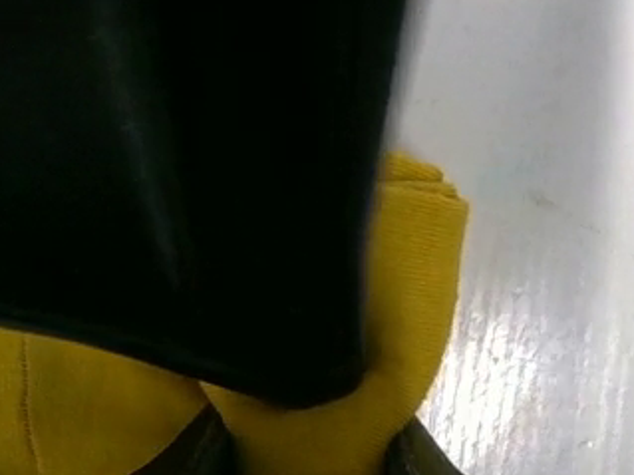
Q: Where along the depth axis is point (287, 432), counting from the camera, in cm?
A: ~12 centimetres.
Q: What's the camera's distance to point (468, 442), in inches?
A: ~6 inches.
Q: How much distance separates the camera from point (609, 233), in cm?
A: ~16 centimetres.
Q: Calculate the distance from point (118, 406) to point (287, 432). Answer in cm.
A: ~4 centimetres.
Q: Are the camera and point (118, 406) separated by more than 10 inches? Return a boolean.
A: False
